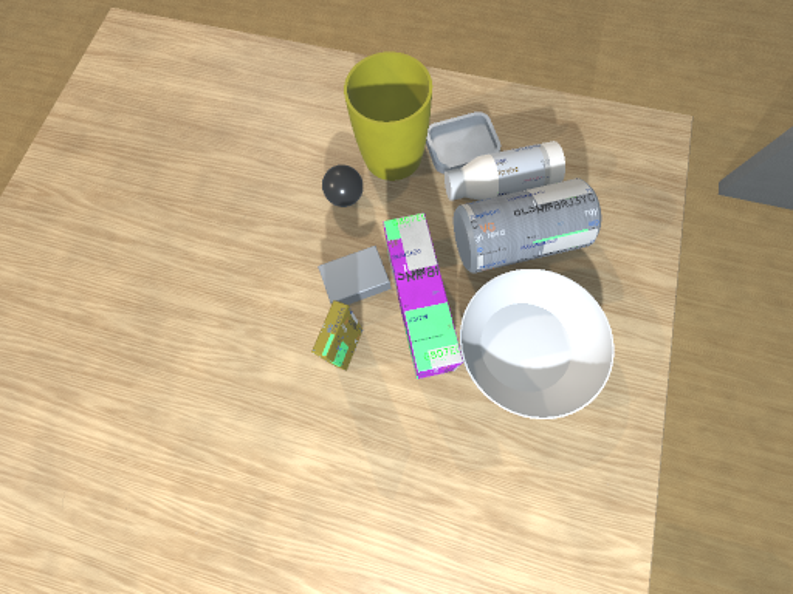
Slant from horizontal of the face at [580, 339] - 43°
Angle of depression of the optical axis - 74°
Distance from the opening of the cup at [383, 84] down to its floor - 97 millimetres
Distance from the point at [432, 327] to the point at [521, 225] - 123 millimetres
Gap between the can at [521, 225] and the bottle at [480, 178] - 8 millimetres
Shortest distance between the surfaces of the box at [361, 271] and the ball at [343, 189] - 55 millimetres
